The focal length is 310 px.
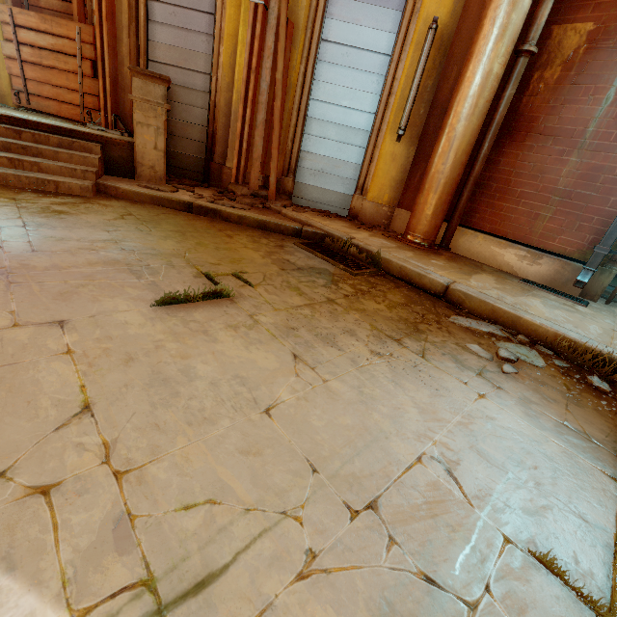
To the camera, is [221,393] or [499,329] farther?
[499,329]

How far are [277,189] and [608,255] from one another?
5038mm

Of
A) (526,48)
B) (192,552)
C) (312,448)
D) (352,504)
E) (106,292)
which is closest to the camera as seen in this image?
(192,552)

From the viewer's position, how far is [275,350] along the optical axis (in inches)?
73.3

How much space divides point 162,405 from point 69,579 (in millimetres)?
605

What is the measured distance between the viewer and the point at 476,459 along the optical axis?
1.44 metres

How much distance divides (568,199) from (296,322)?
4.20 m

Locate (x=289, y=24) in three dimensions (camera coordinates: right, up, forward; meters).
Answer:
(-0.29, 4.39, 4.77)

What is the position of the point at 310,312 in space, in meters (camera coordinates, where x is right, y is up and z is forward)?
(0.02, -0.03, 2.42)

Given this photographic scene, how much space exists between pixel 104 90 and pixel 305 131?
141 inches

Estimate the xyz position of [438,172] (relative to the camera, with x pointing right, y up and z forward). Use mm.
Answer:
(1878, 1976, 4469)

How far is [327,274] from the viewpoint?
10.9 ft

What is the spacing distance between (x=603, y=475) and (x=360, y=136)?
5667 millimetres

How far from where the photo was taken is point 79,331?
1629 millimetres

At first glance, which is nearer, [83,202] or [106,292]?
[106,292]

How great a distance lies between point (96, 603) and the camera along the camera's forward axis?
752 millimetres

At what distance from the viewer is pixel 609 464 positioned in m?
1.61

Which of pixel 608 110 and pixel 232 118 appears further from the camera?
pixel 232 118

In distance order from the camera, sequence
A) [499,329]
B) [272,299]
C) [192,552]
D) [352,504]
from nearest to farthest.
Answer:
[192,552] → [352,504] → [272,299] → [499,329]

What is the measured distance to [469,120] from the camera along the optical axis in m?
4.14

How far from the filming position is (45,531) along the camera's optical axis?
854 millimetres

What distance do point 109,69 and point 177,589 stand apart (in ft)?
23.7

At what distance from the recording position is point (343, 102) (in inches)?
212
